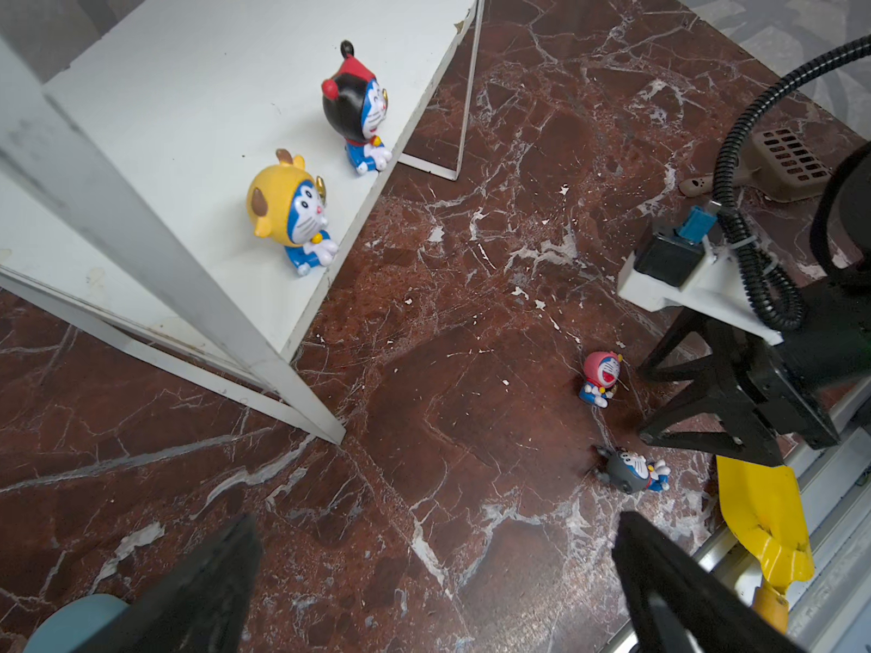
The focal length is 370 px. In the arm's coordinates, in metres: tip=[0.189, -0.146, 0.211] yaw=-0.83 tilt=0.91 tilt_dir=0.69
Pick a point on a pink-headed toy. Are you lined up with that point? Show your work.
Pink-headed toy: pixel (603, 361)
Where the gripper would land if lowered vertically: (416, 520)
Error right in the image ~ 0.155 m
Error up in the image ~ 0.110 m
Image right, in the arm's axes = (cos(yaw), sin(yaw)) = (cos(-0.83), sin(-0.83)) = (0.675, -0.738)
Image up, in the arm's axes = (-sin(yaw), cos(yaw)) = (0.738, 0.675)
Move = error right * image right + error up * image up = 0.155 * (0.675, -0.738) + 0.110 * (0.738, 0.675) = (0.186, -0.040) m
New position = tip + move = (0.189, -0.146) + (0.186, -0.040) = (0.375, -0.186) m
Distance to move = sqrt(0.186**2 + (-0.040)**2) = 0.190 m
Lined up (within 0.02 m)? 0.190 >= 0.02, so no
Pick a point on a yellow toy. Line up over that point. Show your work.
Yellow toy: pixel (284, 198)
Where the gripper would land if lowered vertically: (416, 520)
Error right in the image ~ -0.055 m
Error up in the image ~ 0.104 m
Image right, in the arm's axes = (cos(yaw), sin(yaw)) = (cos(-0.83), sin(-0.83)) = (0.675, -0.738)
Image up, in the arm's axes = (-sin(yaw), cos(yaw)) = (0.738, 0.675)
Move = error right * image right + error up * image up = -0.055 * (0.675, -0.738) + 0.104 * (0.738, 0.675) = (0.040, 0.111) m
New position = tip + move = (0.189, -0.146) + (0.040, 0.111) = (0.229, -0.035) m
Distance to move = sqrt(0.040**2 + 0.111**2) = 0.118 m
Lined up before the move (within 0.02 m)? 0.118 >= 0.02, so no
